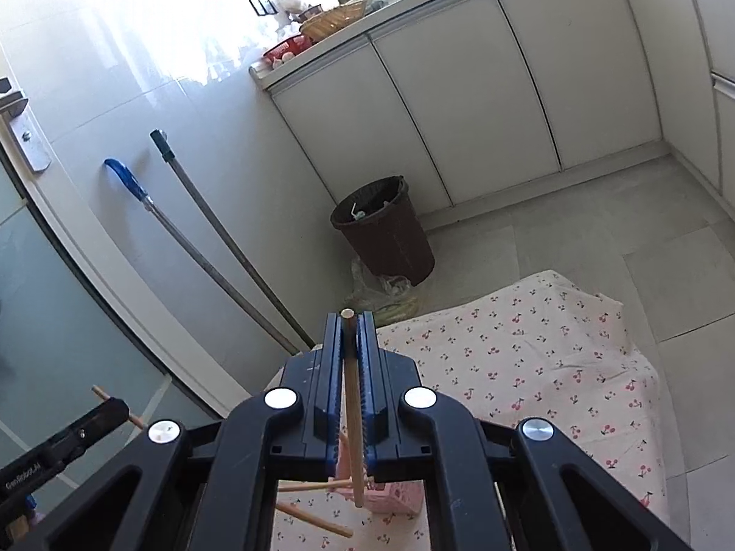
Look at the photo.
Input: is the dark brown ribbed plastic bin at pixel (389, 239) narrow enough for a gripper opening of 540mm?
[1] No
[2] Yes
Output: 2
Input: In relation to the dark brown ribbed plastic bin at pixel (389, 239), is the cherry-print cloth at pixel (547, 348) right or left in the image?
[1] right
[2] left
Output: 1
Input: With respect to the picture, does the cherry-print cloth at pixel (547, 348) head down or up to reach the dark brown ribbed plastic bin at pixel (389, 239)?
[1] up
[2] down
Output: 1
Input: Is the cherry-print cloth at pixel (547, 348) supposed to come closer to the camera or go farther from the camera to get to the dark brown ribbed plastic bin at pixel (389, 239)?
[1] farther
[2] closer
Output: 1
